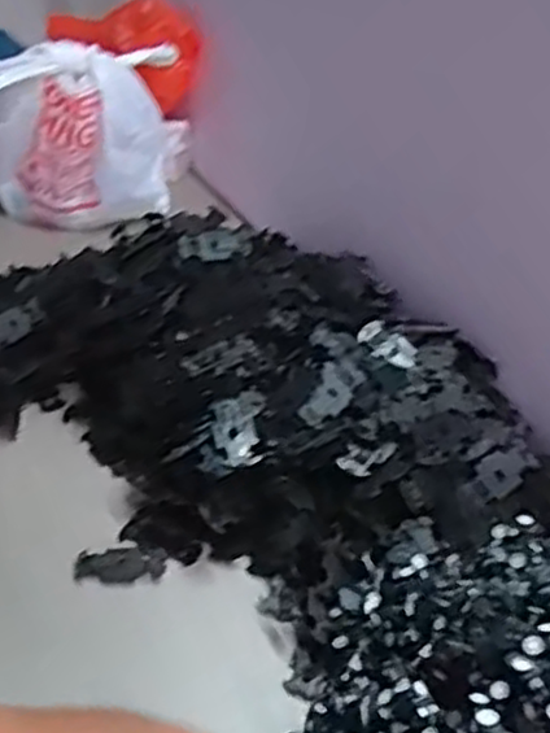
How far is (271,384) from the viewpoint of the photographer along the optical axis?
0.705m

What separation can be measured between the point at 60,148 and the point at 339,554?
2.084 ft

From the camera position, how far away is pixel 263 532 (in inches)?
26.35

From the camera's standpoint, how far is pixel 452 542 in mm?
630

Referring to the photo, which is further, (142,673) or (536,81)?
(536,81)

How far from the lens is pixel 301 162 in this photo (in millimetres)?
1500

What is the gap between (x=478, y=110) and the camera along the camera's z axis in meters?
1.425

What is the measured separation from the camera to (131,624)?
0.631 metres

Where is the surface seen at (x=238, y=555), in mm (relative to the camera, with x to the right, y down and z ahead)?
(-28, 144, 667)

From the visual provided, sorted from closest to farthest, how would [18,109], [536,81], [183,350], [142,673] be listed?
[142,673] < [183,350] < [18,109] < [536,81]

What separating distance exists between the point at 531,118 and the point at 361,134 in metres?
0.264

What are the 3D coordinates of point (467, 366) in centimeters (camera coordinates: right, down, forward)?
(16.1, 0.0, 75.7)

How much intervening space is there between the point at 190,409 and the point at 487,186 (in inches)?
36.10

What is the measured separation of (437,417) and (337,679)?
0.229 meters

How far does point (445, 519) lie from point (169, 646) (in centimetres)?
22.0

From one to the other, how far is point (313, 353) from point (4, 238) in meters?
0.548

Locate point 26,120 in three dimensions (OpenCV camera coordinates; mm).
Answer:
(-290, -287, 1035)

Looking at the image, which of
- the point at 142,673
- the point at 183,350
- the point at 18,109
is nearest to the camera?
the point at 142,673

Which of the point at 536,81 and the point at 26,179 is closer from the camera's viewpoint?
the point at 26,179

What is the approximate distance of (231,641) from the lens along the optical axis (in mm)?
626

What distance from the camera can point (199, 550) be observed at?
26.17 inches

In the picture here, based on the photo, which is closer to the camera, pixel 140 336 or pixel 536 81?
pixel 140 336

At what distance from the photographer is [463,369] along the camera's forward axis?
0.750 m
